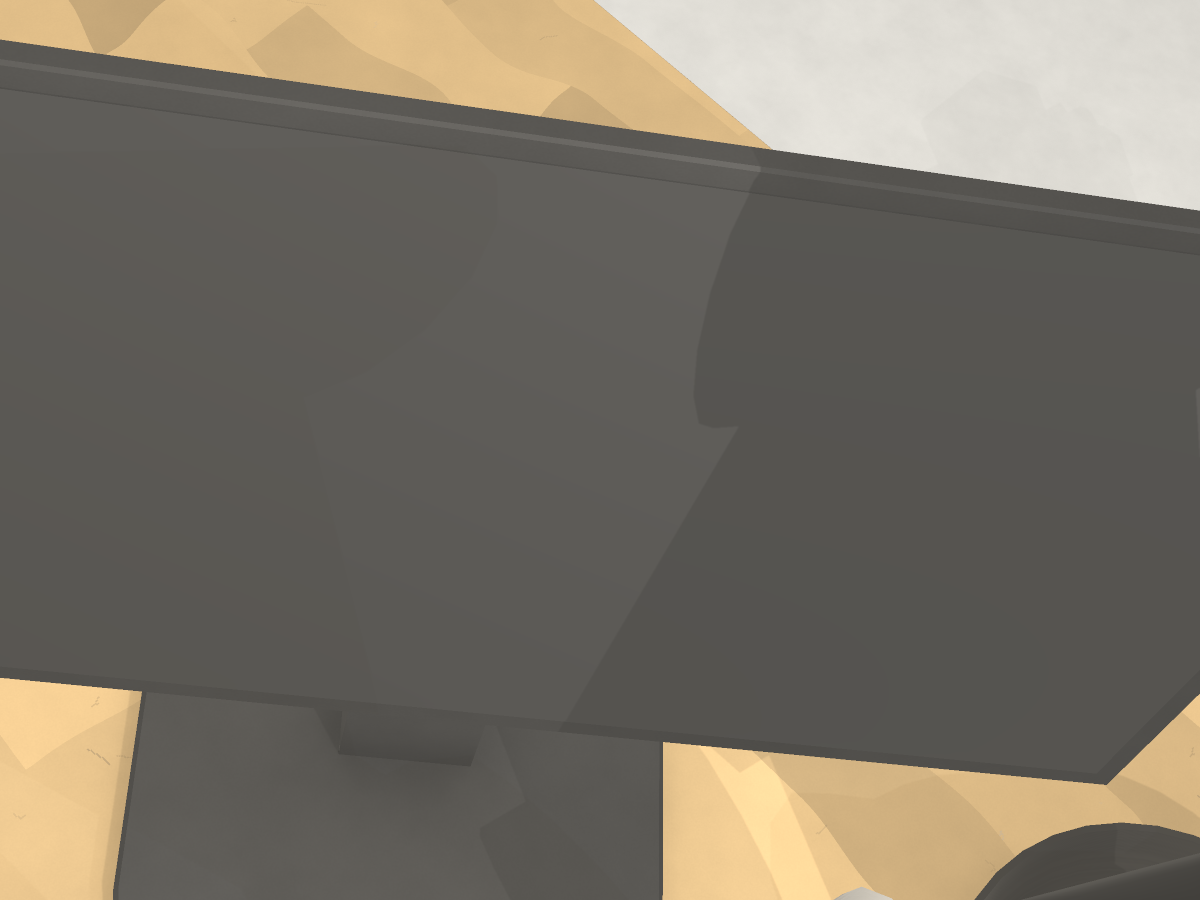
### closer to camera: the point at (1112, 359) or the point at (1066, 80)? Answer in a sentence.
Of the point at (1112, 359) and the point at (1066, 80), the one in front from the camera's view is the point at (1112, 359).

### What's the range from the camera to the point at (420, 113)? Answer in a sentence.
The photo places the point at (420, 113) at a depth of 519mm.

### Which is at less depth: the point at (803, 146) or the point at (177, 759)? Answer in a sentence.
Between the point at (803, 146) and the point at (177, 759), the one more in the foreground is the point at (177, 759).

